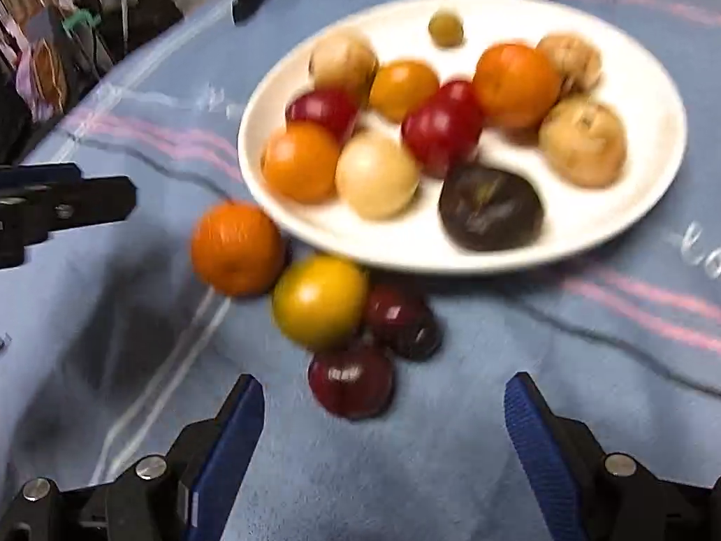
For horizontal centring in the image, the white plate at <655, 149> has to move to the left.
direction to move the yellow fruit at <318, 299> to reach the white plate at <655, 149>, left or right: right
Toward the white plate at <655, 149>, the yellow fruit at <318, 299> must move in the image in this vertical direction: up.
